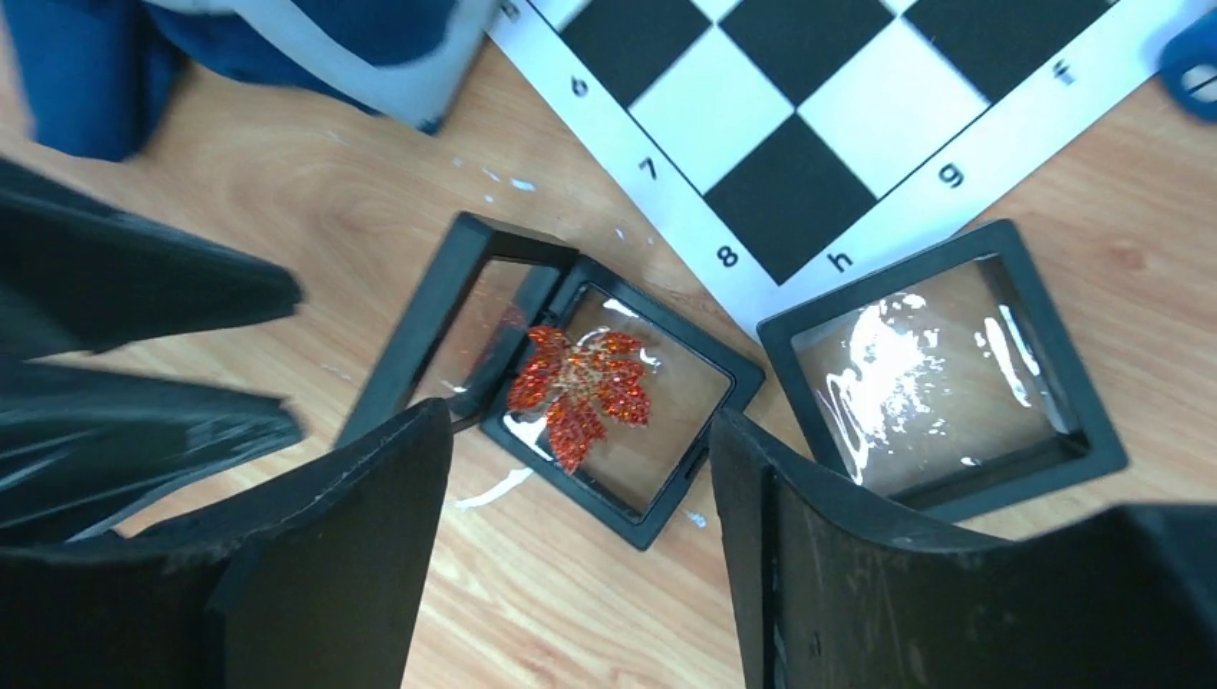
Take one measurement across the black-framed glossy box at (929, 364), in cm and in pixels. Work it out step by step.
Physical size ≈ 6.9 cm
Endpoints: (887, 269), (993, 509)
Size in the image = √((993 - 887)² + (509 - 269)²) = 262 px
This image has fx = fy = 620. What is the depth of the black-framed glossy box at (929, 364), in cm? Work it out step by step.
Depth = focal length × physical size / size in the image = 620 × 6.9 / 262 = 16.3 cm
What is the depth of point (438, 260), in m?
0.137
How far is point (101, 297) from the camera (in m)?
0.144
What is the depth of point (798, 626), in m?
0.080
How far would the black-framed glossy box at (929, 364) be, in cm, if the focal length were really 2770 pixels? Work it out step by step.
Depth = focal length × physical size / size in the image = 2770 × 6.9 / 262 = 73.0 cm
